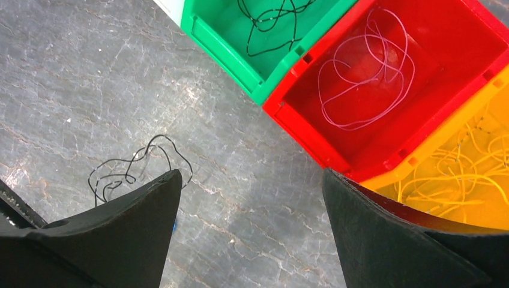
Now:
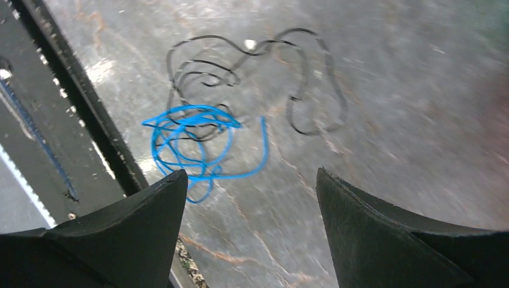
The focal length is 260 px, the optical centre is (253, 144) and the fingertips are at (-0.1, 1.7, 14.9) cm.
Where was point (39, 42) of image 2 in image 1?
[7, 213]
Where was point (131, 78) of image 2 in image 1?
[73, 208]
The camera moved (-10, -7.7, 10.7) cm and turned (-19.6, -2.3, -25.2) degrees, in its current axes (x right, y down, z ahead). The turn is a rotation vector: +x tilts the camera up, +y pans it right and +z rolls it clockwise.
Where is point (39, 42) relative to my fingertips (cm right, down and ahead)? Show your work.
Match in image 1: (7, 213)
Lens distortion: small
Without the rotation = (7, 213) rotated by (19.6, 2.3, 25.2) degrees = (30, 16)
Disparity in y = 16 − 42 = -26 px
Pixels from centre = 16 − 144 = -128 px
Depth = (focal length × move down − pixels from centre × move ahead) / disparity = (260 × (-7.7) − (-128) × 10.7) / (-26) = (-2002 − (-1369.6)) / (-26) = -632.4 / (-26) = 24.3 cm
Right of the camera ≈ -20.2 cm
Down from the camera ≈ -9.6 cm
Offset = (right, down, depth) − fingertips = (-20.2, -9.6, 24.3) − (-0.1, 1.7, 14.9) = (-20.1, -11.3, 9.4) cm
Between the fingers? no
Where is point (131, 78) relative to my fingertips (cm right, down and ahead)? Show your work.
Match in image 1: (73, 208)
Lens distortion: small
Without the rotation = (73, 208) rotated by (19.6, 2.3, 25.2) degrees = (93, 40)
Disparity in x = 93 − 131 = -38 px
Pixels from centre = 93 − 253 = -160 px
Depth = (focal length × move right − pixels from centre × move ahead) / disparity = (260 × (-10) − (-160) × 10.7) / (-38) = (-2600 − (-1712)) / (-38) = -888 / (-38) = 23.4 cm
Right of the camera = (x − centre x) × depth / focal length = (131 − 253) × 23.4 / 260 = -11.0 cm
Down from the camera = (y − centre y) × depth / focal length = (78 − 144) × 23.4 / 260 = -5.9 cm
Offset = (right, down, depth) − fingertips = (-11.0, -5.9, 23.4) − (-0.1, 1.7, 14.9) = (-10.9, -7.6, 8.5) cm
Between the fingers? no
